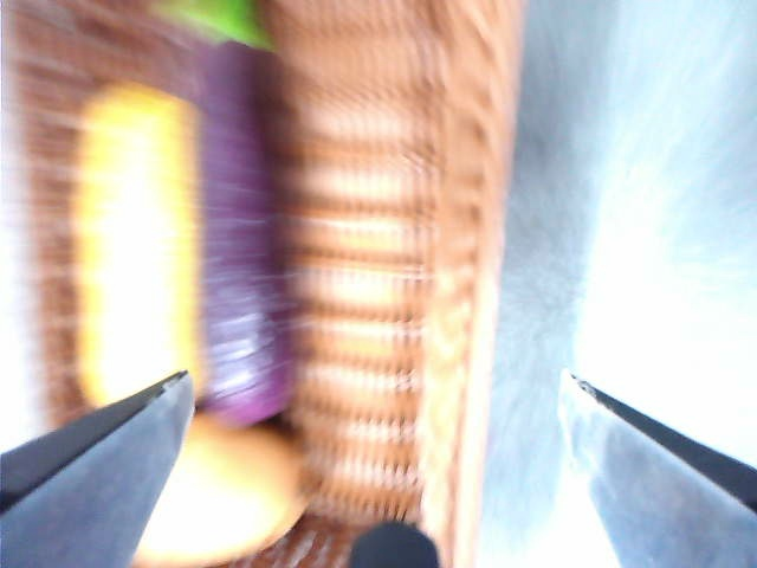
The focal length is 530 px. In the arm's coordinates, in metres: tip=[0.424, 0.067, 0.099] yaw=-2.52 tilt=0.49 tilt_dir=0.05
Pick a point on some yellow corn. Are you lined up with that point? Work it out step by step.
Yellow corn: pixel (136, 237)
Going straight down, the gripper lands at: (467, 330)
Offset right in the image ≈ -0.118 m
Offset up in the image ≈ 0.033 m
Image right, in the arm's axes = (cos(yaw), sin(yaw)) = (cos(-2.52), sin(-2.52)) = (-0.813, -0.582)
Image up, in the arm's axes = (-sin(yaw), cos(yaw)) = (0.582, -0.813)
Move = offset right × image right + offset up × image up = -0.118 × (-0.813, -0.582) + 0.033 × (0.582, -0.813) = (0.115, 0.042) m
Goal = tip + move = (0.424, 0.067) + (0.115, 0.042) = (0.539, 0.109) m
Distance to move = √(0.115² + 0.042²) = 0.122 m
Lined up (within 0.02 m)? 0.122 ≥ 0.02, so no
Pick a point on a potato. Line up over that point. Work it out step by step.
Potato: pixel (225, 497)
Going straight down, the gripper lands at: (467, 330)
Offset right in the image ≈ -0.012 m
Offset up in the image ≈ -0.010 m
Image right, in the arm's axes = (cos(yaw), sin(yaw)) = (cos(-2.52), sin(-2.52)) = (-0.813, -0.582)
Image up, in the arm's axes = (-sin(yaw), cos(yaw)) = (0.582, -0.813)
Move = offset right × image right + offset up × image up = -0.012 × (-0.813, -0.582) + (-0.010) × (0.582, -0.813) = (0.004, 0.015) m
Goal = tip + move = (0.424, 0.067) + (0.004, 0.015) = (0.428, 0.082) m
Distance to move = √(0.004² + 0.015²) = 0.016 m
Already lined up (within 0.02 m)? 0.016 < 0.02, so yes
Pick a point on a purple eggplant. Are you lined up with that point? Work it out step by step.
Purple eggplant: pixel (243, 237)
Going straight down, the gripper lands at: (467, 330)
Offset right in the image ≈ -0.072 m
Offset up in the image ≈ 0.034 m
Image right, in the arm's axes = (cos(yaw), sin(yaw)) = (cos(-2.52), sin(-2.52)) = (-0.813, -0.582)
Image up, in the arm's axes = (-sin(yaw), cos(yaw)) = (0.582, -0.813)
Move = offset right × image right + offset up × image up = -0.072 × (-0.813, -0.582) + 0.034 × (0.582, -0.813) = (0.078, 0.014) m
Goal = tip + move = (0.424, 0.067) + (0.078, 0.014) = (0.502, 0.081) m
Distance to move = √(0.078² + 0.014²) = 0.079 m
Lined up (within 0.02 m)? 0.079 ≥ 0.02, so no
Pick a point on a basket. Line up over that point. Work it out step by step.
Basket: pixel (379, 296)
Going straight down, the gripper lands at: (467, 330)
Offset right in the image ≈ -0.035 m
Offset up in the image ≈ 0.011 m
Image right, in the arm's axes = (cos(yaw), sin(yaw)) = (cos(-2.52), sin(-2.52)) = (-0.813, -0.582)
Image up, in the arm's axes = (-sin(yaw), cos(yaw)) = (0.582, -0.813)
Move = offset right × image right + offset up × image up = -0.035 × (-0.813, -0.582) + 0.011 × (0.582, -0.813) = (0.035, 0.011) m
Goal = tip + move = (0.424, 0.067) + (0.035, 0.011) = (0.459, 0.078) m
Distance to move = √(0.035² + 0.011²) = 0.037 m
Already lined up (within 0.02 m)? 0.037 ≥ 0.02, so no
